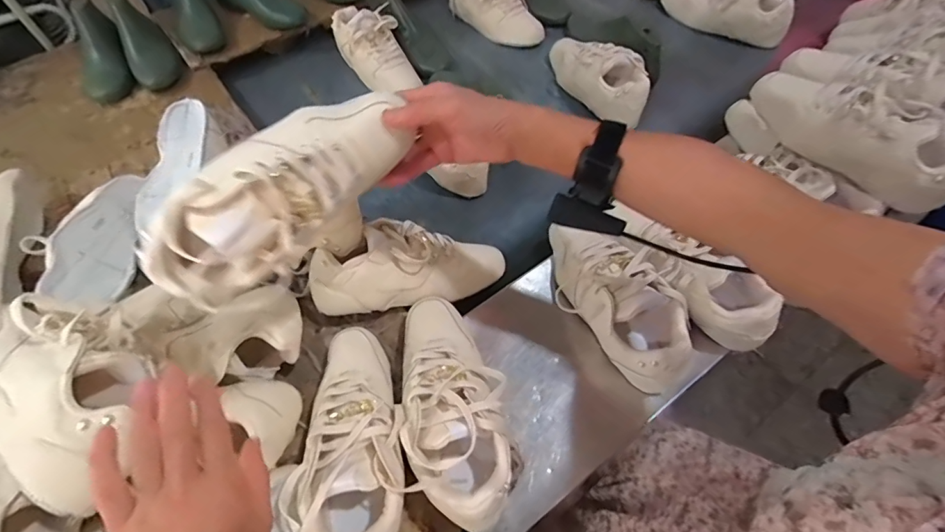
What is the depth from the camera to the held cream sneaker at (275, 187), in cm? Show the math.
Edges: (166, 290), (393, 94)
Real size parallel to the image plane ≈ 24.7 cm
Size in pixels = √((393 - 166)² + (290 - 94)²) = 300 px
Focal length ≈ 460 px
Distance = focal length · real size / size in pixels = 460 · 24.7 / 300 = 37.9 cm
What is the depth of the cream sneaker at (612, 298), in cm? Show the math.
Edges: (551, 224), (683, 366)
Real size parallel to the image plane ≈ 23.3 cm
Size in pixels = √((683 - 551)² + (366 - 224)²) = 194 px
Distance = focal length · real size / size in pixels = 460 · 23.3 / 194 = 55.2 cm
